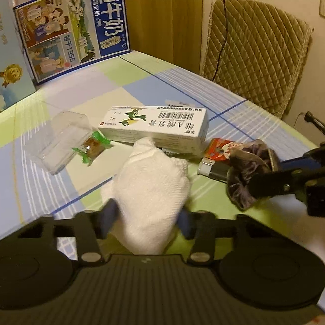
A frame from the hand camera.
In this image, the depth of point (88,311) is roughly 3.4 centimetres.
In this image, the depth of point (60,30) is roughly 31.1 centimetres.
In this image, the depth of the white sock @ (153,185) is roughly 13.4 centimetres.
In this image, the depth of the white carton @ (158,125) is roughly 18.4 centimetres.
